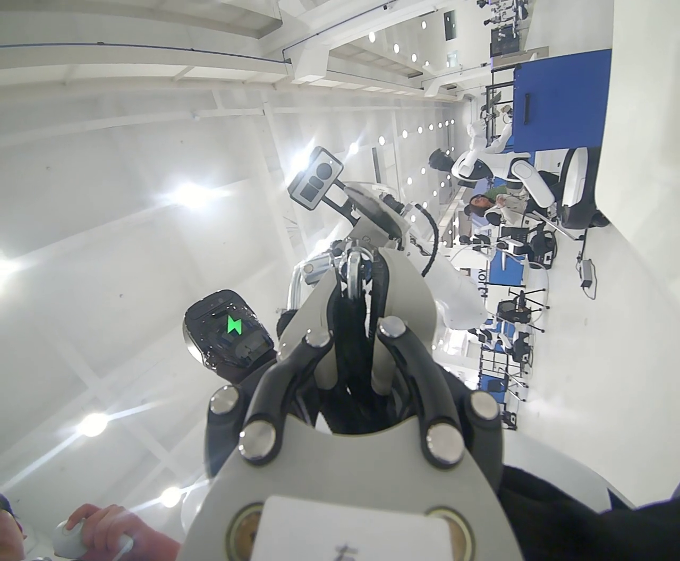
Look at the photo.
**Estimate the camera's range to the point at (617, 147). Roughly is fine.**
I'd estimate 0.45 meters.

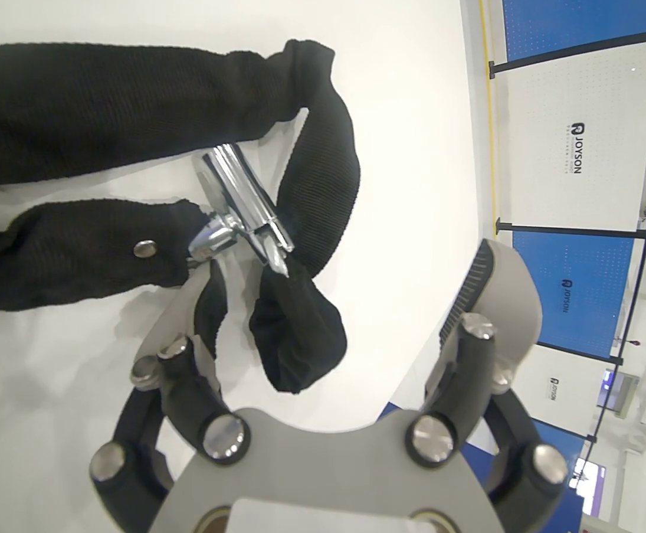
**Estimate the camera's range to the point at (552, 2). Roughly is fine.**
I'd estimate 1.70 meters.

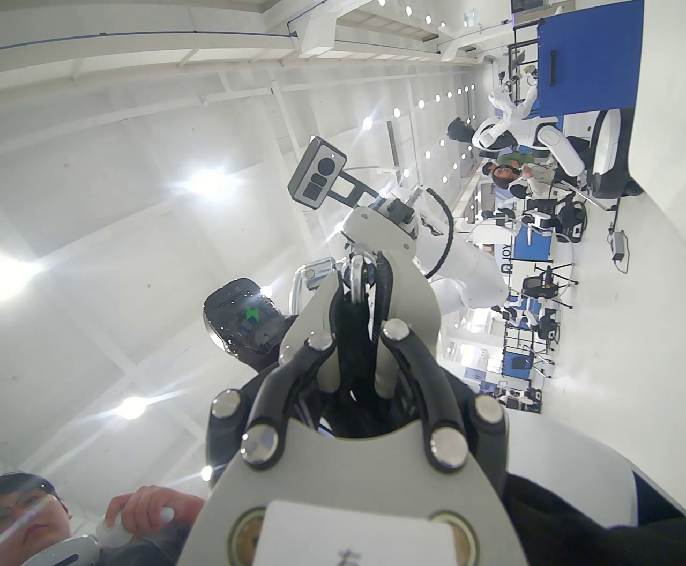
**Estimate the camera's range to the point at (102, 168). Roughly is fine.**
I'd estimate 2.36 meters.

